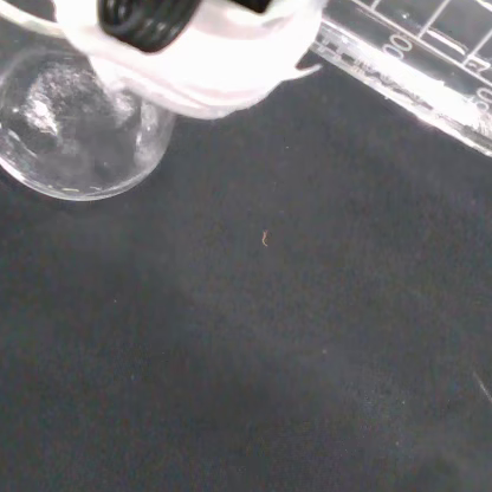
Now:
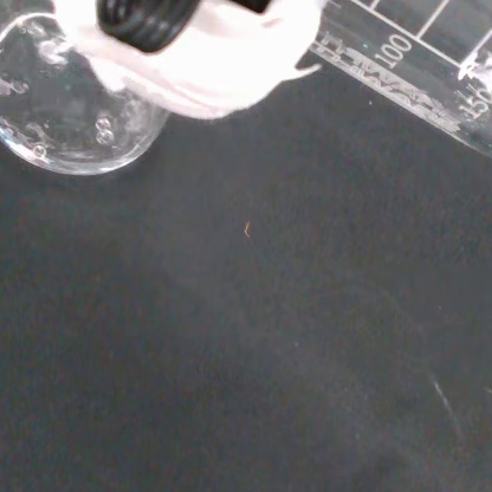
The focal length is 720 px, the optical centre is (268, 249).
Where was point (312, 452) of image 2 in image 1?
[350, 463]
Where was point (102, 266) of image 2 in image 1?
[118, 288]
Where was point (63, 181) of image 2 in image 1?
[73, 208]
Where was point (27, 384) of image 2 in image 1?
[50, 412]
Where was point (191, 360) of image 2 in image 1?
[214, 376]
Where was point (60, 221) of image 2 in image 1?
[73, 247]
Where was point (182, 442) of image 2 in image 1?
[211, 461]
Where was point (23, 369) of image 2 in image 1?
[44, 397]
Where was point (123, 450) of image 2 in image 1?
[150, 472]
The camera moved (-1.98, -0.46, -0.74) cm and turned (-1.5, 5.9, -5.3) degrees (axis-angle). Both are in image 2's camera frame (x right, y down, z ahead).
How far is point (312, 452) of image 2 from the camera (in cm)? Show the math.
In image 1: (350, 463)
Lens distortion: small
Without the rotation = (350, 463) rotated by (1.5, -5.9, 5.3) degrees = (256, 445)
Disparity in x = 256 − 312 = -56 px
Pixels from centre = 256 − 268 = -12 px
Depth = (focal length × move right − pixels from centre × move ahead) ÷ disparity = (720 × (-1.98) − (-12) × (-0.74)) ÷ (-56) = (-1425.6 − 8.88) ÷ (-56) = -1434.48 ÷ (-56) = 25.6 cm
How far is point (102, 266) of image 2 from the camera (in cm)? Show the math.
In image 1: (118, 288)
Lens distortion: small
Without the rotation = (118, 288) rotated by (1.5, -5.9, 5.3) degrees = (37, 252)
Disparity in x = 37 − 102 = -65 px
Pixels from centre = 37 − 268 = -231 px
Depth = (focal length × move right − pixels from centre × move ahead) ÷ disparity = (720 × (-1.98) − (-231) × (-0.74)) ÷ (-65) = (-1425.6 − 170.94) ÷ (-65) = -1596.54 ÷ (-65) = 24.6 cm
